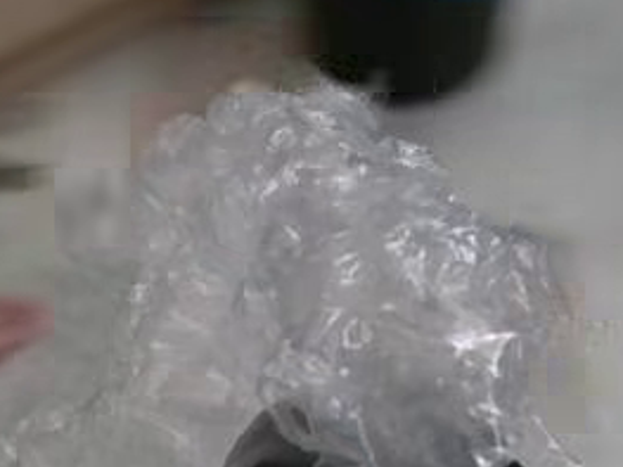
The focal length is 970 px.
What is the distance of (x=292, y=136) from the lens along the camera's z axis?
122 mm

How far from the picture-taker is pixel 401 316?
0.083 meters

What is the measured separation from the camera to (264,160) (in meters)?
0.121

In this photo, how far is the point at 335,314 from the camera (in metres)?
0.086

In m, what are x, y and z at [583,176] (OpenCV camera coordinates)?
(0.272, -0.054, 0.981)

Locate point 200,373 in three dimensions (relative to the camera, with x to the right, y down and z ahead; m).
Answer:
(-0.013, 0.016, 0.111)

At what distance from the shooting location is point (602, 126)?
1023 millimetres

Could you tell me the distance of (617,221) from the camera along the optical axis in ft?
3.093

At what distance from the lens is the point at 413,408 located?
2.89 inches

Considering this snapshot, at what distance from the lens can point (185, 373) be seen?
4.43 inches

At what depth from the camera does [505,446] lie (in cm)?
7.2

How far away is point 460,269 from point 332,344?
1.6cm

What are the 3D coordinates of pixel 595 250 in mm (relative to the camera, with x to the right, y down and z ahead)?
(270, 18, 924)
